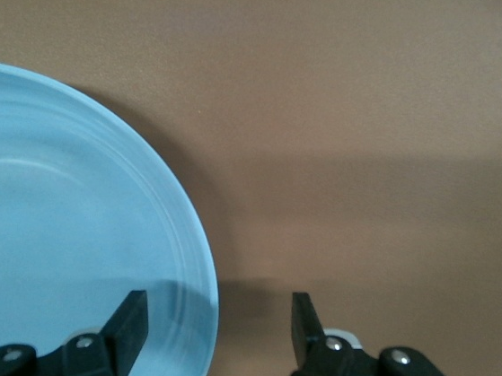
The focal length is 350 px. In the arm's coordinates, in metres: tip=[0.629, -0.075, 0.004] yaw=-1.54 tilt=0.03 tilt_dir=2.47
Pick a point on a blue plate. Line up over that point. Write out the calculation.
Blue plate: at (54, 234)
Where the gripper would land: (221, 308)
Gap right in the picture ~ -0.079 m
Gap up in the picture ~ 0.035 m
Picture right, in the arm's axes = (cos(yaw), sin(yaw)) = (cos(-1.54), sin(-1.54)) = (0.031, -1.000)
Picture up, in the arm's axes = (-sin(yaw), cos(yaw)) = (1.000, 0.031)
Move = gap right * picture right + gap up * picture up = -0.079 * (0.031, -1.000) + 0.035 * (1.000, 0.031) = (0.033, 0.080) m
Goal = tip + move = (0.629, -0.075) + (0.033, 0.080) = (0.662, 0.005) m
Length of the move = sqrt(0.033**2 + 0.080**2) = 0.087 m
Lined up before moving (within 0.02 m)? 0.087 >= 0.02, so no
